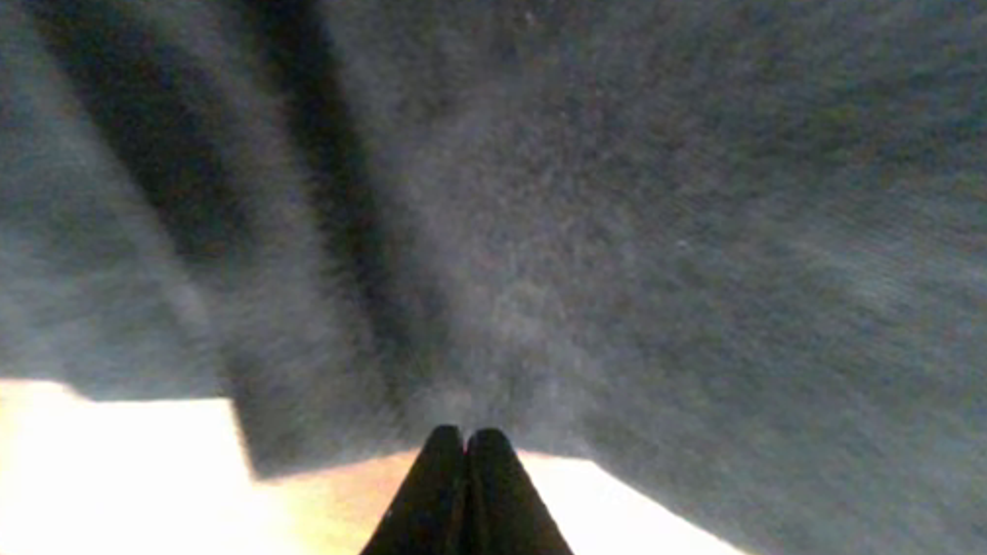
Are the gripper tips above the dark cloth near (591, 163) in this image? No.
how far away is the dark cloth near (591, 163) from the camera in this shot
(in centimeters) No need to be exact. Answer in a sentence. The camera sees the dark cloth at a depth of 10 cm.
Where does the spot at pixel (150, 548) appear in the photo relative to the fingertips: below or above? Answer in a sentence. In the photo, the spot at pixel (150, 548) is below the fingertips.
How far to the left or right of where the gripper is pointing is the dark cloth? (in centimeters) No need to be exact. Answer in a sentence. The TCP must translate sideways to align with the dark cloth, by 2 cm to the right.
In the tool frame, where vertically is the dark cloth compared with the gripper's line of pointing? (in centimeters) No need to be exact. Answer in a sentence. Relative to where the jaws point in the wrist view, the dark cloth is 4 cm up.
